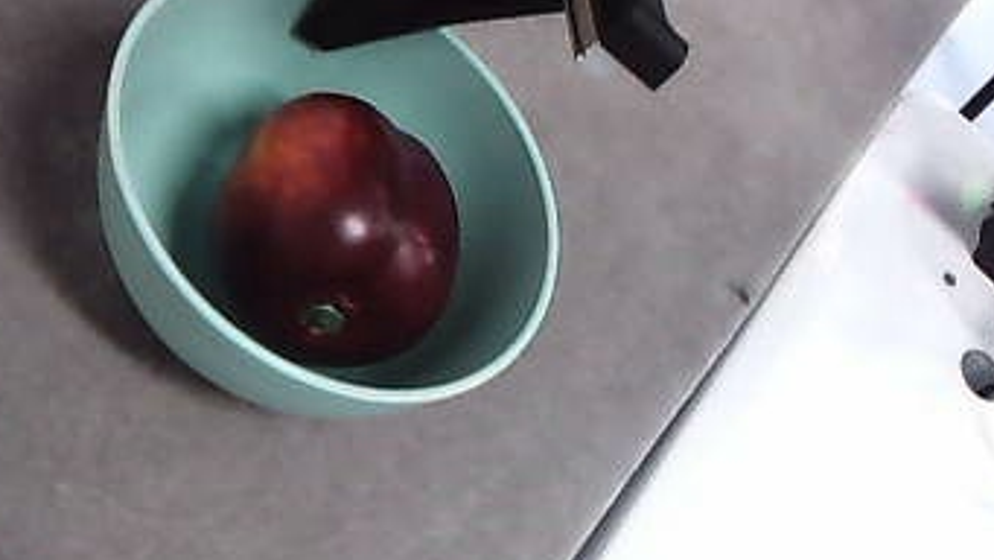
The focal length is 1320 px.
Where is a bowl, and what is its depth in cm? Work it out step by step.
Location: (211, 56)
Opposite edges: (100, 185), (549, 185)
Apparent size = 549 - 100 = 449 px
Actual size ~ 11.3 cm
Depth = focal length * actual size / apparent size = 1320 * 11.3 / 449 = 33.2 cm
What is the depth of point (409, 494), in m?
0.360
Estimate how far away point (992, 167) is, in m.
0.523
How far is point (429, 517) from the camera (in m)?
0.360
